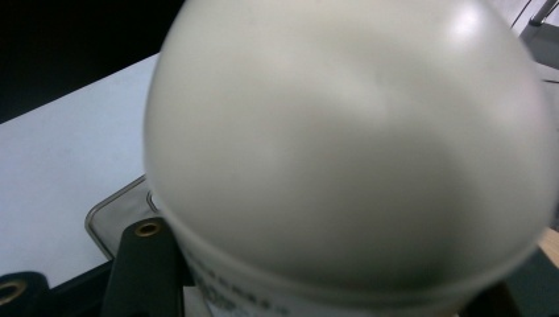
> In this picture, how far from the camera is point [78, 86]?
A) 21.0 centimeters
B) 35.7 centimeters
B
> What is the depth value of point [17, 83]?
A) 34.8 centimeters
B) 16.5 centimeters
A
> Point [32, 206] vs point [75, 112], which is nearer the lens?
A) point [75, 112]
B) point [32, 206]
B
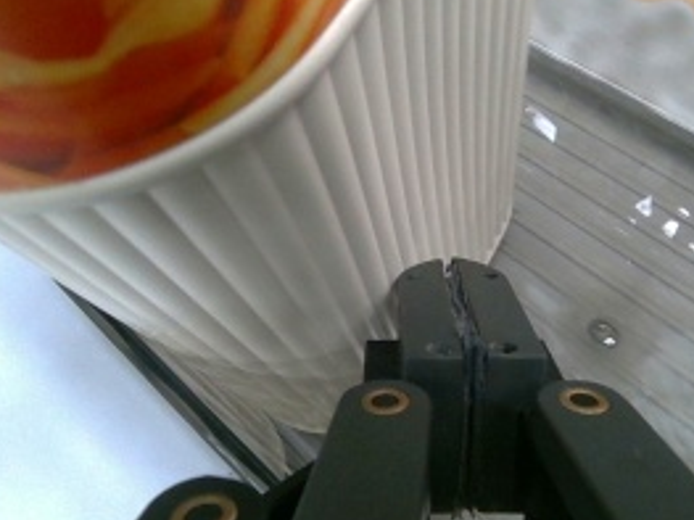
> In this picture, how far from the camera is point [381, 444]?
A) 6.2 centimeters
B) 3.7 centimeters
A
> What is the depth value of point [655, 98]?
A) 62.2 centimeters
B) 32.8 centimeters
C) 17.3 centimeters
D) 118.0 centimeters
C
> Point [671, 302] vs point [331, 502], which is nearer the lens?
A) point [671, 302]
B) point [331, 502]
B
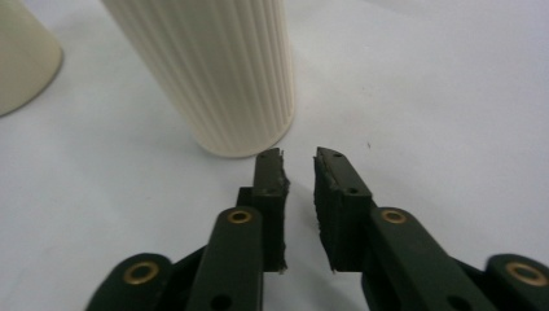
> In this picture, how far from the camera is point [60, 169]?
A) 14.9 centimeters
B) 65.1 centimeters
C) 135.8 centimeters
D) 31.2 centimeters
A
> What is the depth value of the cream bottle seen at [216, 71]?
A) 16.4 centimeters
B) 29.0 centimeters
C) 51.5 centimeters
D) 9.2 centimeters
D
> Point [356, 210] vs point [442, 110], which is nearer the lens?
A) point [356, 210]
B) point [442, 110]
A
